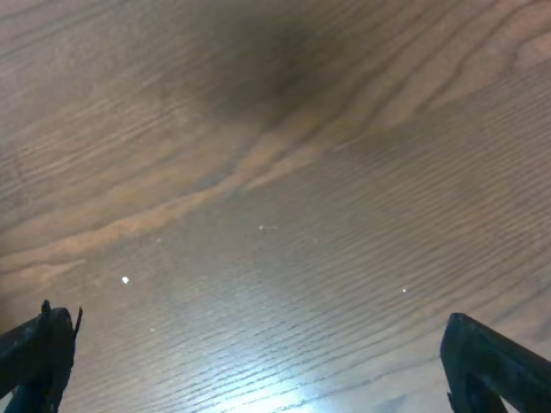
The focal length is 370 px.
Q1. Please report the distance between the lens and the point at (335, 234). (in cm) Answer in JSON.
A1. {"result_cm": 28.0}

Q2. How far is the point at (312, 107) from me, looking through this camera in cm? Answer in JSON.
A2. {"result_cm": 28.8}

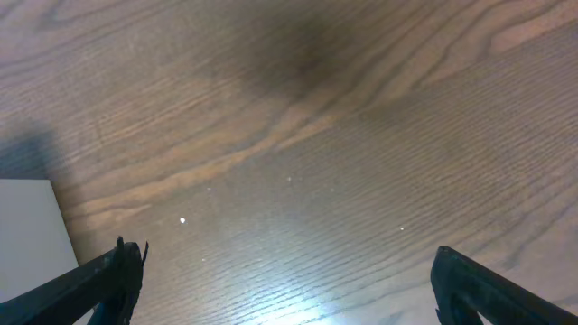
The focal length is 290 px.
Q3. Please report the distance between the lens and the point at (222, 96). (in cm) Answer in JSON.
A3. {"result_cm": 29.9}

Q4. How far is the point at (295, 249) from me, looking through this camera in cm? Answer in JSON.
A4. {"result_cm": 27.8}

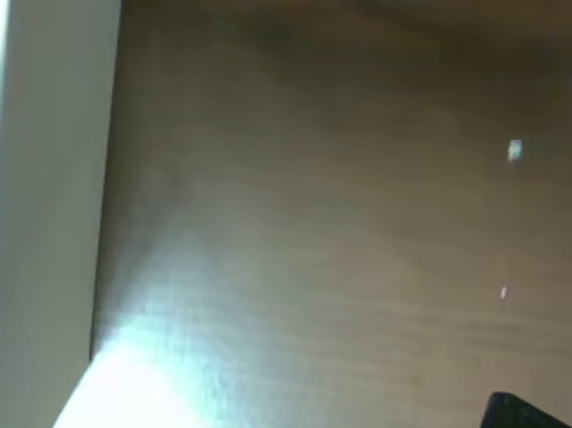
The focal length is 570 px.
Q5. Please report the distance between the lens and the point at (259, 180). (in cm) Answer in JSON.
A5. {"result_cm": 17.6}

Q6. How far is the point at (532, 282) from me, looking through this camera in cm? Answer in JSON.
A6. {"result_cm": 19.0}

